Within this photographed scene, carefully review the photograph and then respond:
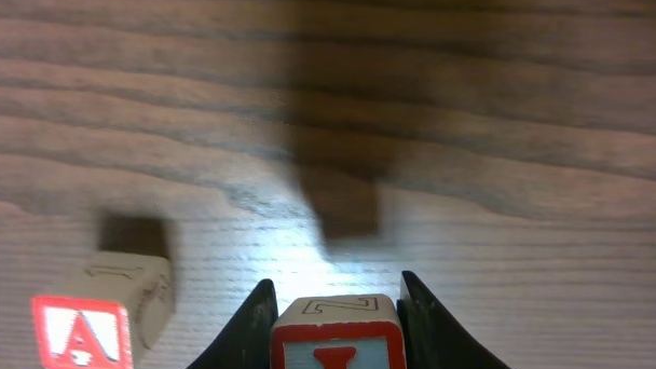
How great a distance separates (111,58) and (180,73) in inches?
0.94

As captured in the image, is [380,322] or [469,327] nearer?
[380,322]

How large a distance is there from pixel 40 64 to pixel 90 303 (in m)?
0.083

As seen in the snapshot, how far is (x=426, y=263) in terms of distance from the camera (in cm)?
13.2

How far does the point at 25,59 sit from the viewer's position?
0.118 m

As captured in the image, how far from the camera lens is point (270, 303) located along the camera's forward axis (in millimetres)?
84

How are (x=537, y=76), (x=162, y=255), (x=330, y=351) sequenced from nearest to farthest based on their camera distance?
(x=330, y=351) → (x=537, y=76) → (x=162, y=255)

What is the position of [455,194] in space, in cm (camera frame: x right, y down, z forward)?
(4.6, 0.4, 12.5)

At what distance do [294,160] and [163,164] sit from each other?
1.87 inches

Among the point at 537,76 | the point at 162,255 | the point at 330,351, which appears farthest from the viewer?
the point at 162,255

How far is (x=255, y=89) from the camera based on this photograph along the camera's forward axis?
0.386ft

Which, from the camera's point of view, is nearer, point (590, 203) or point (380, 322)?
point (380, 322)

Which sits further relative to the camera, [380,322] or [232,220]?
[232,220]

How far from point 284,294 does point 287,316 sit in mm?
60

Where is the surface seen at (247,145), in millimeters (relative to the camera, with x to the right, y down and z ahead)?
(-28, -14, 123)

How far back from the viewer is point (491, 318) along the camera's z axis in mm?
138

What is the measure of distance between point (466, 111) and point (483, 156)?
17 mm

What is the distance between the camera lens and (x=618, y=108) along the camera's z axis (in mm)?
115

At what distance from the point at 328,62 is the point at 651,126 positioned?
110 mm

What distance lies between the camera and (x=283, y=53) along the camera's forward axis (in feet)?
0.375

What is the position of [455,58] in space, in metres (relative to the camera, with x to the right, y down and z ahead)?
(0.042, -0.041, 0.113)

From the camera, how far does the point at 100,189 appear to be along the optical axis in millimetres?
130

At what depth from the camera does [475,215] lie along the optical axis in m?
0.126
